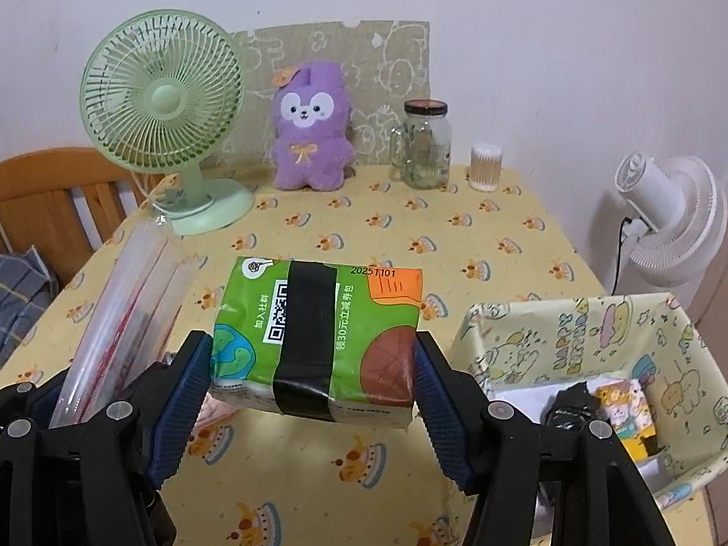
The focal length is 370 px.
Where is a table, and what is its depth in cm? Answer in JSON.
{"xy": [491, 219], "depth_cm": 47.8}
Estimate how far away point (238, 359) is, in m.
0.112
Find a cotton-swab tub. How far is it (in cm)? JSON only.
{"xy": [485, 167], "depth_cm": 53.7}
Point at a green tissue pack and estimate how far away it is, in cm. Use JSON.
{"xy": [319, 331], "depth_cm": 11.3}
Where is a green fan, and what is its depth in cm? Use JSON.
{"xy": [165, 118], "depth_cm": 39.0}
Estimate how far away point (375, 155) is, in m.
0.673
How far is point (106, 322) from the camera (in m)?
0.107
